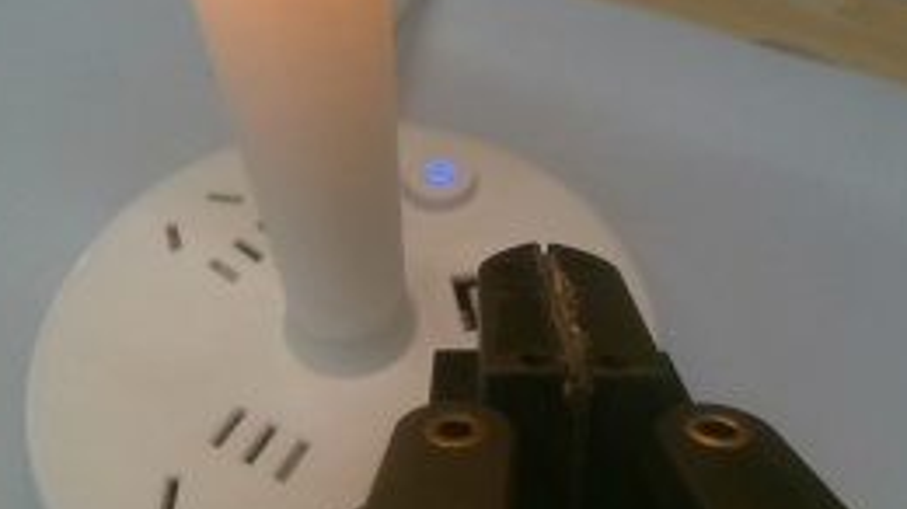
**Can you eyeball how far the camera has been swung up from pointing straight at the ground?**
About 40°

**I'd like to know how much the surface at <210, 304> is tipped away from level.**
About 2°

